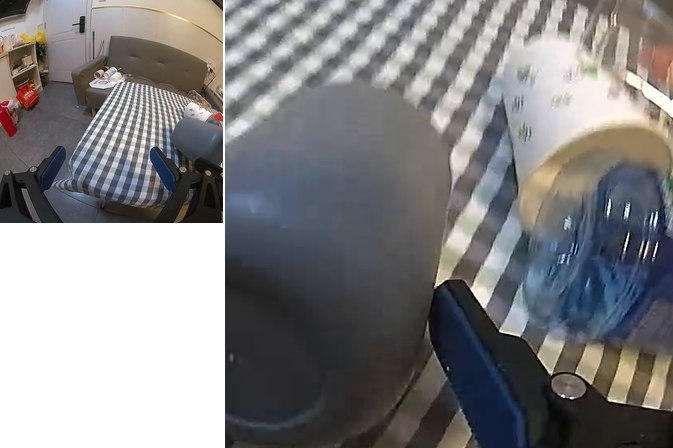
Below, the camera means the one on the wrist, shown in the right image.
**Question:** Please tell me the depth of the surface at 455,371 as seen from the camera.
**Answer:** The surface at 455,371 sits about 10.2 centimeters away.

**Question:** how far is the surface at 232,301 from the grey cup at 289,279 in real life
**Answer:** Just about 1.2 centimeters.

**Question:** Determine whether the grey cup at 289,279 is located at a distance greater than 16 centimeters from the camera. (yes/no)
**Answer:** No.

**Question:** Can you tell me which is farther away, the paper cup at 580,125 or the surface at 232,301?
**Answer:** Farther: the paper cup at 580,125

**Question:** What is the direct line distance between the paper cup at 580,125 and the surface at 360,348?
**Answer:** Looks like 12.9 centimeters.

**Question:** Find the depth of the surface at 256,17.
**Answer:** Roughly 26.3 centimeters from the viewpoint.

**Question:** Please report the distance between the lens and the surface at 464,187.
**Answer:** The surface at 464,187 sits about 23.2 centimeters away.

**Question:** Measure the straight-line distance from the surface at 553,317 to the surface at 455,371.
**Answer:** Close to 8.9 centimeters.

